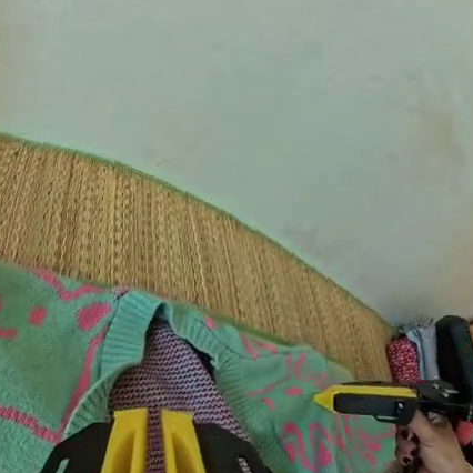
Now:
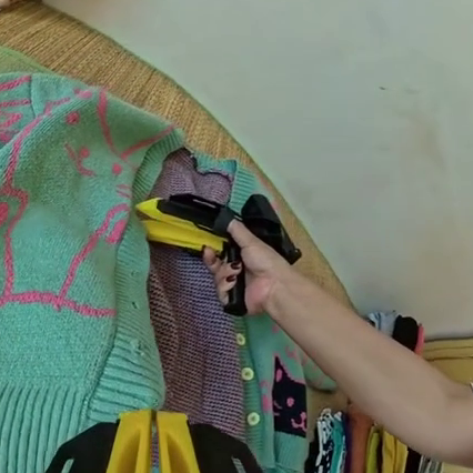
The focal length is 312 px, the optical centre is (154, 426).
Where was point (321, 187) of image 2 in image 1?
[326, 222]
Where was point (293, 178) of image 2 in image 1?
[291, 223]
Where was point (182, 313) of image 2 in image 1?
out of view
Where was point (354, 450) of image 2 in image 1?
out of view
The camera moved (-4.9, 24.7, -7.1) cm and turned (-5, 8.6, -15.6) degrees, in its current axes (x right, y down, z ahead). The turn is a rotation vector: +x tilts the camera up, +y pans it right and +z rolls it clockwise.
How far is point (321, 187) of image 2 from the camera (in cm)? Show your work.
Match in image 1: (326, 222)
Lens distortion: too large to triangulate
Depth ≈ 57.6 cm
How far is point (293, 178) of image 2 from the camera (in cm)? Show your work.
Match in image 1: (291, 223)
Lens distortion: too large to triangulate
Depth ≈ 57.7 cm
